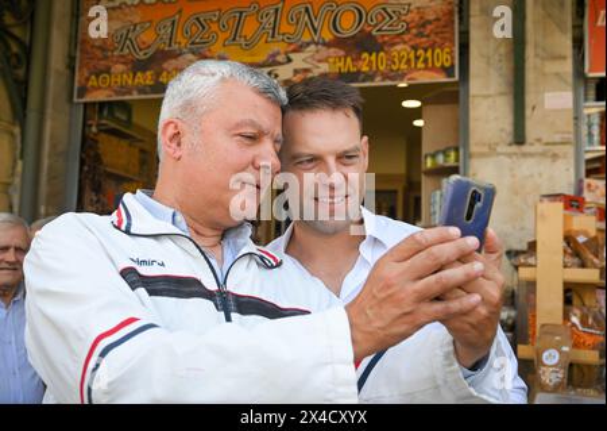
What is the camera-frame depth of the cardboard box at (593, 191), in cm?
318.8
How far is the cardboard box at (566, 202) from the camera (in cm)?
292.4
